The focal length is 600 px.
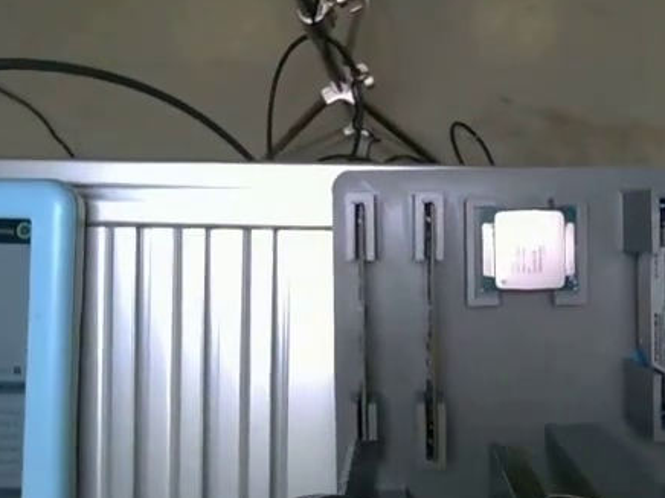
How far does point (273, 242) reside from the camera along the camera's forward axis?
34.8 cm

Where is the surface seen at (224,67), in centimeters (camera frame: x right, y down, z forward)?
(-21.2, -36.2, 120.7)

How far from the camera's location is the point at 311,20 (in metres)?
0.513

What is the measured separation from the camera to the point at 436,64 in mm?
1163

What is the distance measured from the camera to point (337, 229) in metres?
0.334

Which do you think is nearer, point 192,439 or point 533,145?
point 192,439

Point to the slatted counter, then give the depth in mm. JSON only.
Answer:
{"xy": [203, 320], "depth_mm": 352}

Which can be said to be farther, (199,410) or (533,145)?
(533,145)

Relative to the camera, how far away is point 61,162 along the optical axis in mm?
355

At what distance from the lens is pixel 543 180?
0.322m

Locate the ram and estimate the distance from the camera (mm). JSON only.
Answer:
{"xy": [427, 320], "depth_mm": 329}

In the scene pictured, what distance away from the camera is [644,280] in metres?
0.306

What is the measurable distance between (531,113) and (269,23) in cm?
55.1

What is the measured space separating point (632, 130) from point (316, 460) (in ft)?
3.459

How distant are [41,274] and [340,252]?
15.6 centimetres

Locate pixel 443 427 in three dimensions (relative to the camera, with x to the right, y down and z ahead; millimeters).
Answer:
(59, 94, 315)

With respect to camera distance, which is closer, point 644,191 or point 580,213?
point 644,191

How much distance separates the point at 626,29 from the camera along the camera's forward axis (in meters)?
1.132

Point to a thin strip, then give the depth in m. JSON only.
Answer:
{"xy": [362, 320], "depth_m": 0.312}

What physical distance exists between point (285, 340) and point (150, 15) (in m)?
1.070

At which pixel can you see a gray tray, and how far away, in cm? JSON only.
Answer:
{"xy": [510, 378], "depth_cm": 32.8}
